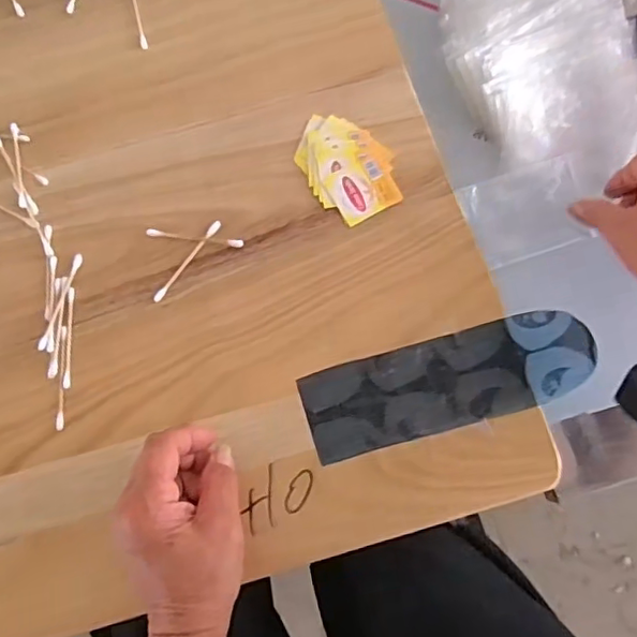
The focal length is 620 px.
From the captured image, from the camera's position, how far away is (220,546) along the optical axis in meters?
0.339

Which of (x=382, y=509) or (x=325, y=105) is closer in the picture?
(x=382, y=509)

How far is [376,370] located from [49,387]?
0.221 metres

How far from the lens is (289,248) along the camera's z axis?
1.439ft

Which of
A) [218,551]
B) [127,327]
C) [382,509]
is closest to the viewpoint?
[218,551]

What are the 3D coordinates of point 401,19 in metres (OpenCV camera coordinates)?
(0.069, -0.249, 0.521)

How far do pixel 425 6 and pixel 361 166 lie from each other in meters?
0.181

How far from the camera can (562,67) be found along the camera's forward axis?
48.0cm

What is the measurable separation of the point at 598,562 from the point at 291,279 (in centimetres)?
67.9

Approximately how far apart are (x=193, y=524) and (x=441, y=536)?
175mm

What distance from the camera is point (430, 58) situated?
1.624 feet

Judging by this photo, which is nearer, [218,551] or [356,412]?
[218,551]

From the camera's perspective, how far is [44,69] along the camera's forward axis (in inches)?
19.11

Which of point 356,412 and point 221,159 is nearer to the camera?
point 356,412

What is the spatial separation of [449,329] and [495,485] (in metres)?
0.103

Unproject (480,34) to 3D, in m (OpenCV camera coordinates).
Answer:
(0.127, -0.222, 0.490)

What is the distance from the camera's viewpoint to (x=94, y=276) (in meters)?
0.444

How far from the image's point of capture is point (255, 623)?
429 millimetres

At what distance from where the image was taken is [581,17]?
0.479 meters

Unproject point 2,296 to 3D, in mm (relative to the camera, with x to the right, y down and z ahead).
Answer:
(-223, -15, 438)

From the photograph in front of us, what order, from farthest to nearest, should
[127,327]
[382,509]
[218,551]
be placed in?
1. [127,327]
2. [382,509]
3. [218,551]

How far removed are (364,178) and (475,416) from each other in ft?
0.596

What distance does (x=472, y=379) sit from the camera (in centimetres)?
41.1
